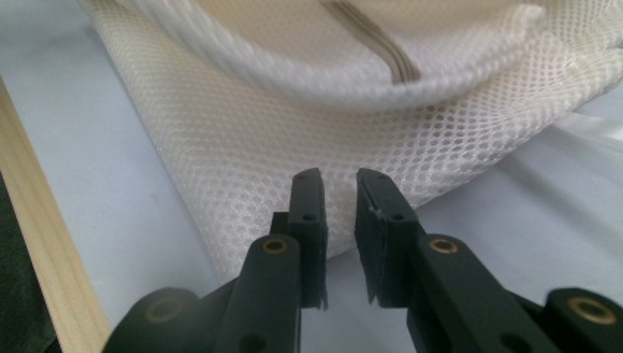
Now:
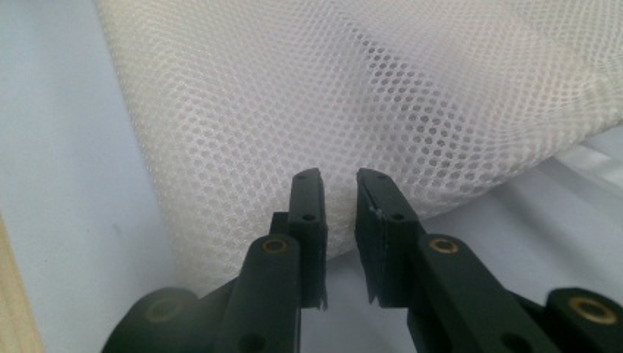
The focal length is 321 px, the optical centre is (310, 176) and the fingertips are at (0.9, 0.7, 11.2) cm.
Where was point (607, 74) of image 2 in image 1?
[584, 52]
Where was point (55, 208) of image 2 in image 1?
[98, 182]
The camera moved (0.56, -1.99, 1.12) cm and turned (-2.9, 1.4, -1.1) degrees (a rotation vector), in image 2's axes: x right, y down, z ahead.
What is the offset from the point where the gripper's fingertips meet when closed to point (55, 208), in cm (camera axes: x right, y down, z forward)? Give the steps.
Match in image 1: (98, 182)
Lens distortion: small
Without the rotation = (98, 182) rotated by (2.9, -1.4, 1.1) degrees = (86, 161)
Disparity in y = 161 - 208 = -47 px
Pixels from centre = 161 - 176 = -15 px
Depth = (focal length * move down - pixels from centre * move ahead) / disparity = (321 * (-1.99) - (-15) * 1.12) / (-47) = (-638.79 - (-16.8)) / (-47) = -621.99 / (-47) = 13.2 cm
Right of the camera ~ -10.7 cm
Down from the camera ~ 1.3 cm
Offset = (right, down, depth) - fingertips = (-10.7, 1.3, 13.2) - (0.9, 0.7, 11.2) = (-11.6, 0.6, 2.0) cm
Between the fingers? no
